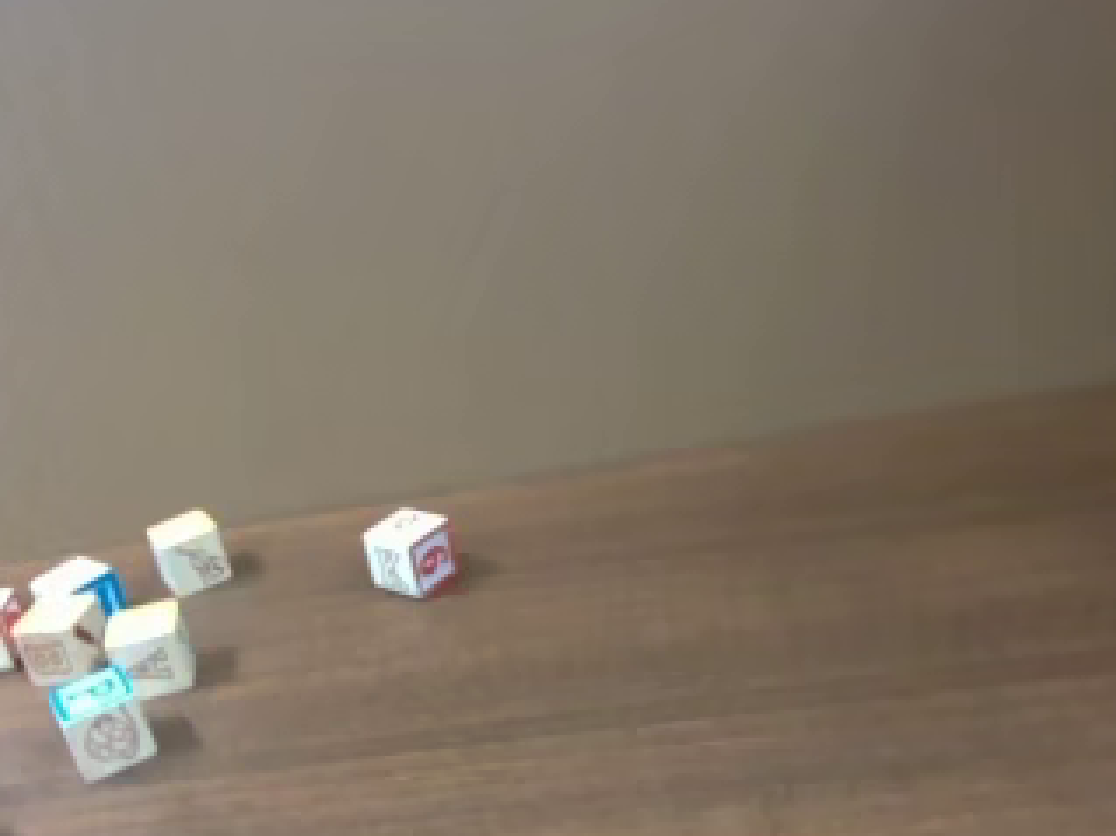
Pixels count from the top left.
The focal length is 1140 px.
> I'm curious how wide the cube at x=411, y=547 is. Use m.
About 0.040 m across.
